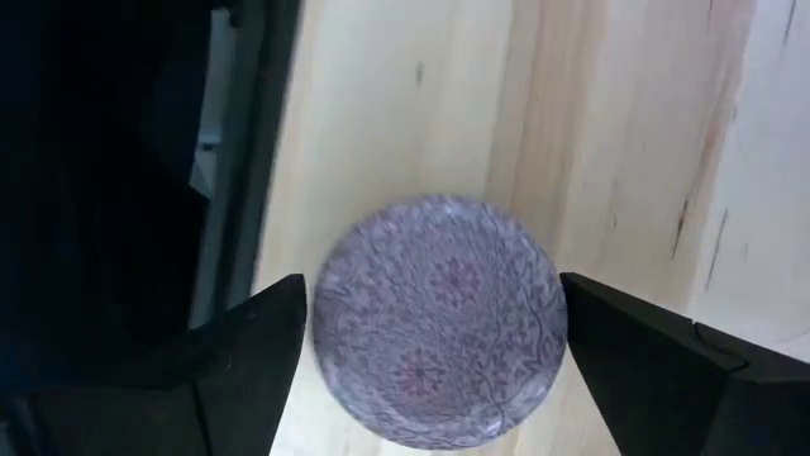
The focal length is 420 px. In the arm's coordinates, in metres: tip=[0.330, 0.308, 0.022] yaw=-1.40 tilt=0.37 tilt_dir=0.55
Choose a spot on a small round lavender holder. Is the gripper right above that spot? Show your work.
Small round lavender holder: pixel (436, 321)
Spot straight below the gripper: (442, 296)
Gap right in the picture ≈ 0.000 m
Gap up in the picture ≈ -0.002 m
Picture right, in the arm's axes = (cos(yaw), sin(yaw)) = (cos(-1.40), sin(-1.40)) = (0.170, -0.985)
Picture up, in the arm's axes = (-sin(yaw), cos(yaw)) = (0.985, 0.170)
Move = gap right * picture right + gap up * picture up = 0.000 * (0.170, -0.985) + (-0.002) * (0.985, 0.170) = (-0.002, 0.000) m
Target = tip + move = (0.330, 0.308) + (-0.002, 0.000) = (0.328, 0.308) m
Distance to move = sqrt((-0.002)^2 + 0.000^2) = 0.002 m
Lined up (within 0.02 m)? 0.002 < 0.02, so yes
